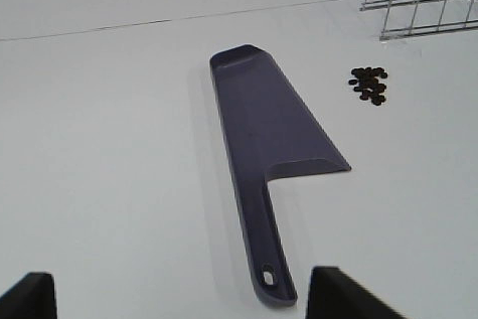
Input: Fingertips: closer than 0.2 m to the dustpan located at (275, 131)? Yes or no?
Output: no
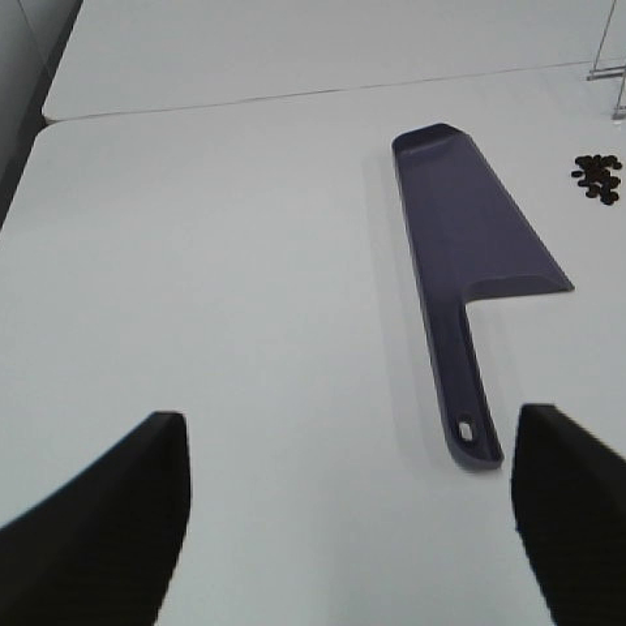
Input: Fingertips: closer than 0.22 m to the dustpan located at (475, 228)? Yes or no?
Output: no
